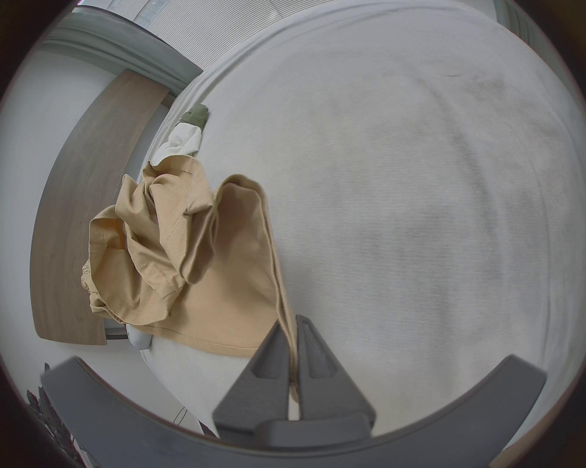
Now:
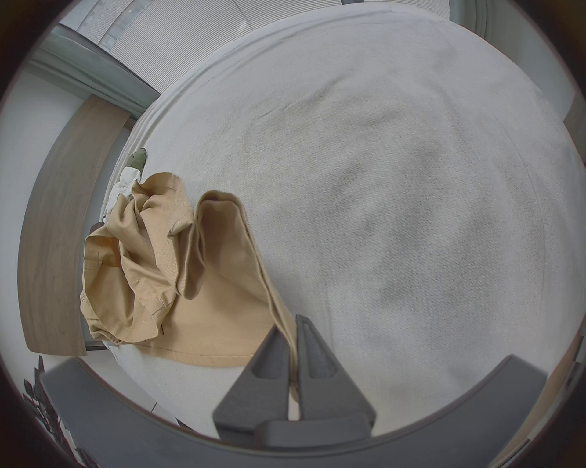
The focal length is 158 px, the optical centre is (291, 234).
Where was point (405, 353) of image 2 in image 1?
moved
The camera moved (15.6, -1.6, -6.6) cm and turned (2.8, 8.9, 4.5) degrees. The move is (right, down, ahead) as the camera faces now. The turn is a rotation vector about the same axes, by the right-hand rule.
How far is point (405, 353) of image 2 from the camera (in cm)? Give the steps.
Same point in image 1: it moved, so can't triangulate
Depth ≈ 7.3 cm
